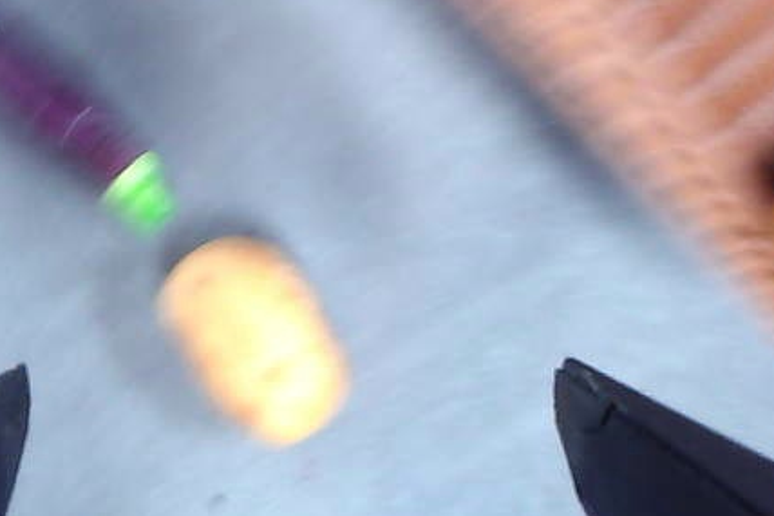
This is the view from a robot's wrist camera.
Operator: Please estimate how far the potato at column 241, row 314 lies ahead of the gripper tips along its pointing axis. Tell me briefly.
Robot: It's 7.4 inches.
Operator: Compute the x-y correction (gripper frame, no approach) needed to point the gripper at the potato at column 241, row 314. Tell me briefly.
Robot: Go 0.9 inches left and 3.2 inches down.
